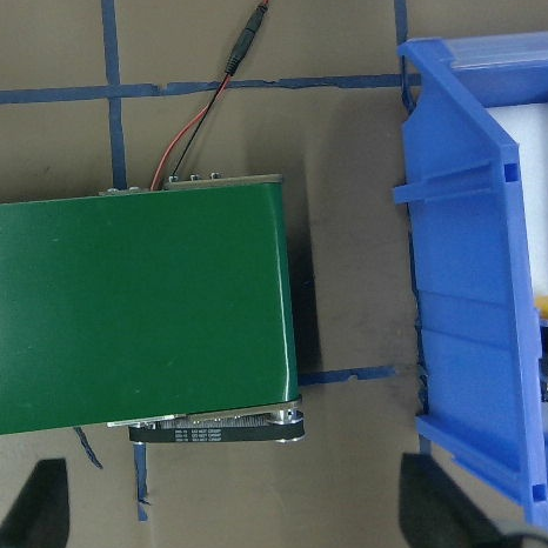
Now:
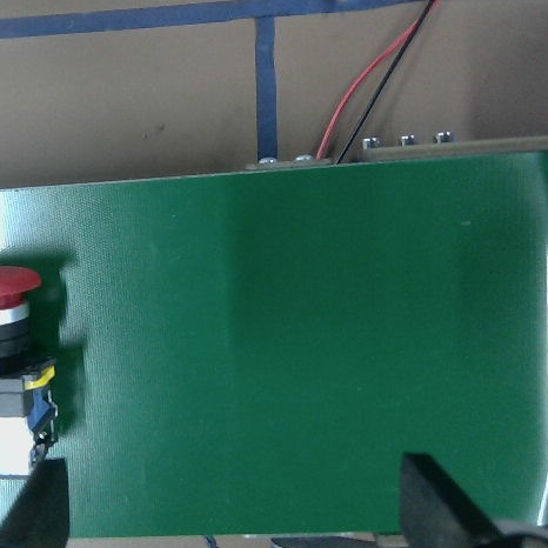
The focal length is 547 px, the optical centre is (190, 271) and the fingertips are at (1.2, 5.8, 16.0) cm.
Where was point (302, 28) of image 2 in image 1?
[139, 105]
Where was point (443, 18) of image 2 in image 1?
[226, 101]
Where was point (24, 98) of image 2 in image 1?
out of view
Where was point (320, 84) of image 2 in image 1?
[152, 141]
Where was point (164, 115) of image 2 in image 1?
[49, 160]
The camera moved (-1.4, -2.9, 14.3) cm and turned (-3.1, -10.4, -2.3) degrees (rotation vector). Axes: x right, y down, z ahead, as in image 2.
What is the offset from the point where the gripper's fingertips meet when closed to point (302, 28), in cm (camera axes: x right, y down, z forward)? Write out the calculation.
Same point in image 1: (139, 105)
Lens distortion: small
With the camera's turn undone = (139, 105) rotated by (3.1, 10.4, 2.3) degrees = (246, 72)
Shift in x = 246 - 302 = -56 px
Pixels from centre = 246 - 190 = 56 px
Depth = (focal length * move right - pixels from centre * move ahead) / shift = (547 * (-1.4) - 56 * 14.3) / (-56) = (-765.8 - 800.8) / (-56) = -1566.6 / (-56) = 28.0 cm
Right of the camera = (x - centre x) * depth / focal length = (302 - 190) * 28.0 / 547 = 5.7 cm
Down from the camera = (y - centre y) * depth / focal length = (28 - 271) * 28.0 / 547 = -12.4 cm
From the fingertips = (right, down, depth) - fingertips = (5.7, -12.4, 28.0) - (1.2, 5.8, 16.0) = (4.5, -18.2, 12.0) cm
Between the fingers? no
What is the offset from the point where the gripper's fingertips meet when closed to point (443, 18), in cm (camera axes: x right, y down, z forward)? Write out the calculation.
Same point in image 1: (226, 101)
Lens distortion: small
With the camera's turn undone = (226, 101) rotated by (3.1, 10.4, 2.3) degrees = (338, 66)
Shift in x = 338 - 443 = -105 px
Pixels from centre = 338 - 190 = 148 px
Depth = (focal length * move right - pixels from centre * move ahead) / shift = (547 * (-1.4) - 148 * 14.3) / (-105) = (-765.8 - 2116.4) / (-105) = -2882.2 / (-105) = 27.4 cm
Right of the camera = (x - centre x) * depth / focal length = (443 - 190) * 27.4 / 547 = 12.7 cm
Down from the camera = (y - centre y) * depth / focal length = (18 - 271) * 27.4 / 547 = -12.7 cm
From the fingertips = (right, down, depth) - fingertips = (12.7, -12.7, 27.4) - (1.2, 5.8, 16.0) = (11.5, -18.5, 11.4) cm
Between the fingers? no
